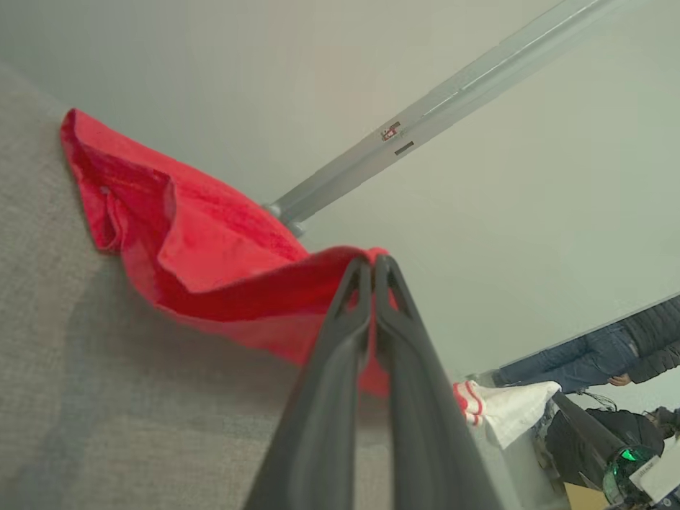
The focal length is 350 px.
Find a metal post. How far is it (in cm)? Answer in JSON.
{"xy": [509, 62], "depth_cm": 52.9}
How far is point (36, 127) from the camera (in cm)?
20.7
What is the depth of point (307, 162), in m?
0.592
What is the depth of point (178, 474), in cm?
16.9
